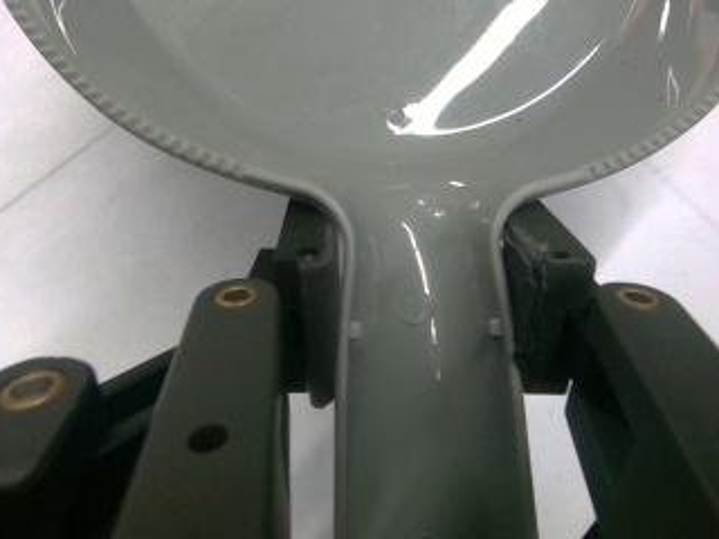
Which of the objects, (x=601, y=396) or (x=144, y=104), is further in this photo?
(x=144, y=104)

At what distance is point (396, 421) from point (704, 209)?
15.5cm

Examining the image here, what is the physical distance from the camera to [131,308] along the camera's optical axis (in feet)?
0.49

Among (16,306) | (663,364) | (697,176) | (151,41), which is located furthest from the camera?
(697,176)

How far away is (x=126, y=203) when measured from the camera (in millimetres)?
157

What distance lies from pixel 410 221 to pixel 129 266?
0.329 ft

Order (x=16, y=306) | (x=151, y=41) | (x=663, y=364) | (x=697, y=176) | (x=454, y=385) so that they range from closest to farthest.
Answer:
(x=663, y=364) → (x=454, y=385) → (x=151, y=41) → (x=16, y=306) → (x=697, y=176)

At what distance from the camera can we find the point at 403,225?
9.3cm

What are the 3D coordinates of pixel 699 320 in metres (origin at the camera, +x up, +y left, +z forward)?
(-0.017, -0.115, 0.160)

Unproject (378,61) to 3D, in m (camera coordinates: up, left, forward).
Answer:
(0.047, -0.004, 0.110)

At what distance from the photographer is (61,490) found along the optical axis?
0.05m

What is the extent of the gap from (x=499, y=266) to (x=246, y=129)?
6.1cm

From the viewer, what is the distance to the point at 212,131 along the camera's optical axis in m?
0.10

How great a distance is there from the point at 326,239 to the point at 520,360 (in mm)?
38

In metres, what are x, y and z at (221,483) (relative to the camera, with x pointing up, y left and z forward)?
(-0.020, 0.013, 0.045)

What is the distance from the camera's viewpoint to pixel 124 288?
0.493ft

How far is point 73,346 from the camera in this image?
0.475ft

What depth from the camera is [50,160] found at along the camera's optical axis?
0.16 metres

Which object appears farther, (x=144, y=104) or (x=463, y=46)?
(x=463, y=46)

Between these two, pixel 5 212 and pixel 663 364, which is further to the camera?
pixel 5 212

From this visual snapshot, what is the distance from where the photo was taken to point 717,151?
176mm

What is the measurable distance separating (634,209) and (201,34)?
0.486ft
